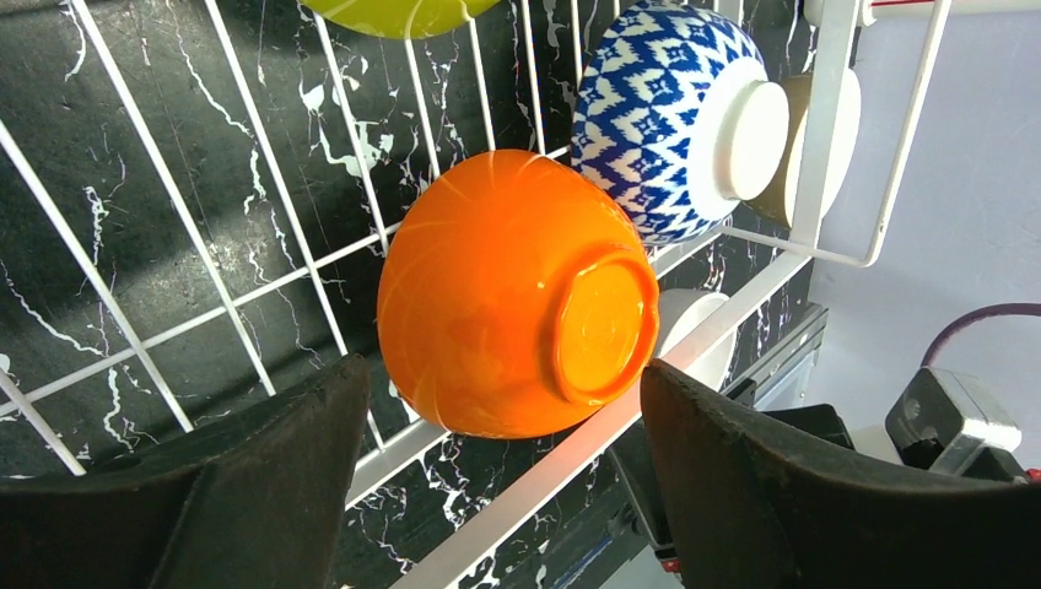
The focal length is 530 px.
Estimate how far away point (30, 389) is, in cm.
16.6
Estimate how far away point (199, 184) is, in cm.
18.0
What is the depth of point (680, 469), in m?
0.113
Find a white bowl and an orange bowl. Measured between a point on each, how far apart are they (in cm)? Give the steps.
White bowl: at (688, 306), depth ≈ 33.5 cm
Orange bowl: at (518, 300), depth ≈ 16.2 cm
Difference across the image ≈ 10.9 cm
Depth difference = 33.5 - 16.2 = 17.3 cm
Distance = sqrt(difference across the image^2 + depth difference^2) = sqrt(10.9^2 + 17.3^2) = 20.4 cm
